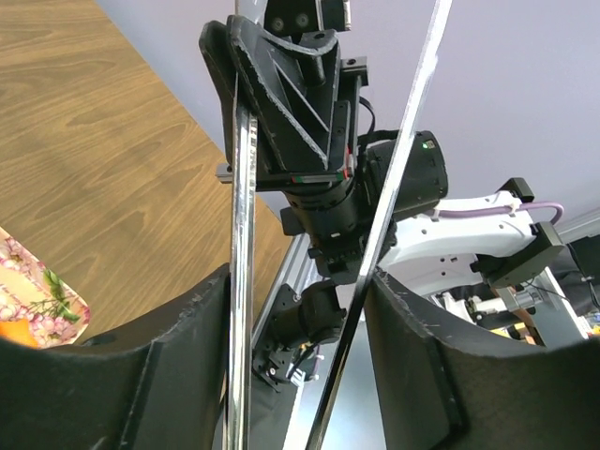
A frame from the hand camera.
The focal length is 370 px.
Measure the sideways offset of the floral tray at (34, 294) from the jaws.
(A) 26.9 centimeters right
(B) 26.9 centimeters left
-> (B) 26.9 centimeters left
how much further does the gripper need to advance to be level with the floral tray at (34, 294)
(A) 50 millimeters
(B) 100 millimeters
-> (B) 100 millimeters
